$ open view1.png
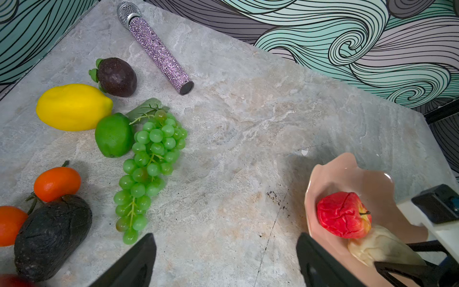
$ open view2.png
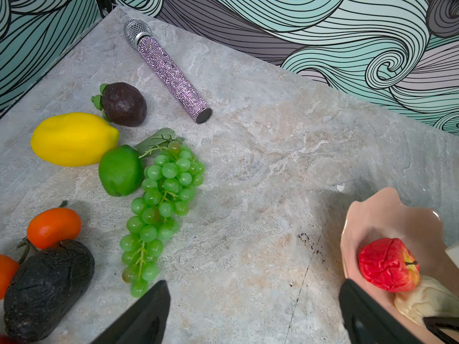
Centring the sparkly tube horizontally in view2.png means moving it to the right.
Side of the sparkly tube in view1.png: left.
